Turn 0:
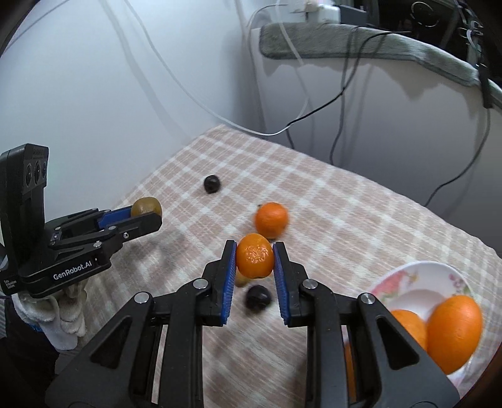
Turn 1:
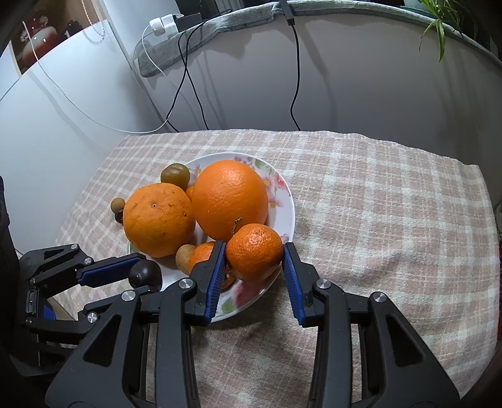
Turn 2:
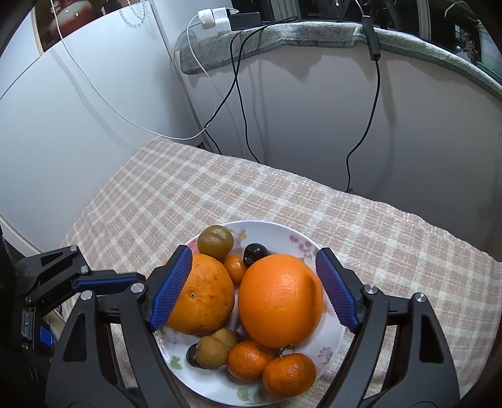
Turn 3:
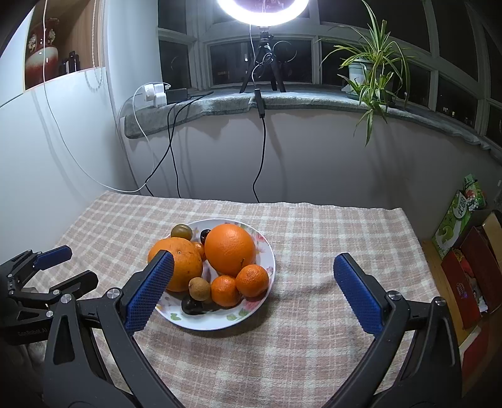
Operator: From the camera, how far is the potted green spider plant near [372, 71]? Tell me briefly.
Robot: Depth: 10.8 inches.
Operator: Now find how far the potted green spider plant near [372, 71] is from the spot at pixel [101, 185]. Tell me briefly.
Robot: They're about 30.9 inches apart.
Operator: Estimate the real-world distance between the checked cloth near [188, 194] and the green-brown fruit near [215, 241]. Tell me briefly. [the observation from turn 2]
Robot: They're about 5.5 inches apart.
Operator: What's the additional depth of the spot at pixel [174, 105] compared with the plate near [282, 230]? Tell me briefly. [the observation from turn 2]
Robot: by 12.0 inches
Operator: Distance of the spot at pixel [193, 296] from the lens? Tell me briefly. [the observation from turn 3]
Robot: 7.3 inches from the camera.
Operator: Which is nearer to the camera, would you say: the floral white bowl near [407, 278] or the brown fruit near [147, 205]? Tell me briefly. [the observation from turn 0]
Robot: It's the floral white bowl.
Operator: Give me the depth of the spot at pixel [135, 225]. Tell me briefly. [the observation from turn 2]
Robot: About 10.7 inches.
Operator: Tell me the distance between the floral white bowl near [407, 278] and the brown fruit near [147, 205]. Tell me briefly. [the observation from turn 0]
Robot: Just about 9.9 inches.
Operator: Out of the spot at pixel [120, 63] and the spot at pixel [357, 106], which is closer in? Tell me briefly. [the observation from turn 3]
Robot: The closer one is the spot at pixel [357, 106].
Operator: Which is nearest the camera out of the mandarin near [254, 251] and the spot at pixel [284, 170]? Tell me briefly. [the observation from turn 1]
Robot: The closer one is the mandarin near [254, 251].
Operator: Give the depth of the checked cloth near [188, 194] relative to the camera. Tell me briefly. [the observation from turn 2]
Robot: I'd say 11.2 inches.
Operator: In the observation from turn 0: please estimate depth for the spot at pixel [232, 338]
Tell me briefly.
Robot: The spot at pixel [232, 338] sits about 5.6 inches away.
